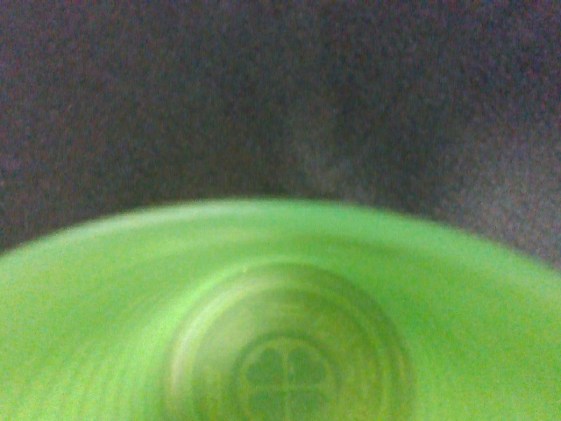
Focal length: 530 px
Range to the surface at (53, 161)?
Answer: 4.7 inches from the camera.
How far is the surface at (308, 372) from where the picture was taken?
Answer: About 4.6 inches from the camera.
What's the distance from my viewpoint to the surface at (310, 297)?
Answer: I'd estimate 4.6 inches.
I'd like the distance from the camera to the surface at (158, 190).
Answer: It's roughly 4.7 inches from the lens.
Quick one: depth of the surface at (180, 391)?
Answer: Estimated at 4.6 inches.
